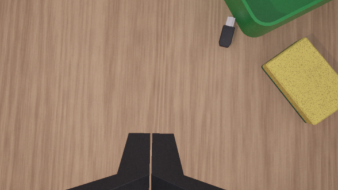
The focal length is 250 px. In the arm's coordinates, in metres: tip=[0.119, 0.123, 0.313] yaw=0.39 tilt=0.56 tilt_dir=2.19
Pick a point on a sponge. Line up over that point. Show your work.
Sponge: pixel (304, 81)
Where the gripper would land: (178, 108)
Gap right in the picture ≈ 0.177 m
Gap up in the picture ≈ 0.043 m
Picture right, in the arm's axes = (cos(yaw), sin(yaw)) = (cos(0.39), sin(0.39)) = (0.925, 0.380)
Picture up, in the arm's axes = (-sin(yaw), cos(yaw)) = (-0.380, 0.925)
Move = gap right × picture right + gap up × picture up = 0.177 × (0.925, 0.380) + 0.043 × (-0.380, 0.925) = (0.147, 0.107) m
New position = tip + move = (0.119, 0.123) + (0.147, 0.107) = (0.266, 0.230) m
Distance to move = √(0.147² + 0.107²) = 0.182 m
Lined up to begin with (within 0.02 m)? 0.182 ≥ 0.02, so no
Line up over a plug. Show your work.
Plug: pixel (227, 32)
Where the gripper would land: (178, 108)
Gap right in the picture ≈ 0.075 m
Gap up in the picture ≈ 0.119 m
Picture right, in the arm's axes = (cos(yaw), sin(yaw)) = (cos(0.39), sin(0.39)) = (0.925, 0.380)
Picture up, in the arm's axes = (-sin(yaw), cos(yaw)) = (-0.380, 0.925)
Move = gap right × picture right + gap up × picture up = 0.075 × (0.925, 0.380) + 0.119 × (-0.380, 0.925) = (0.024, 0.139) m
New position = tip + move = (0.119, 0.123) + (0.024, 0.139) = (0.143, 0.262) m
Distance to move = √(0.024² + 0.139²) = 0.141 m
Lined up to begin with (within 0.02 m)? 0.141 ≥ 0.02, so no
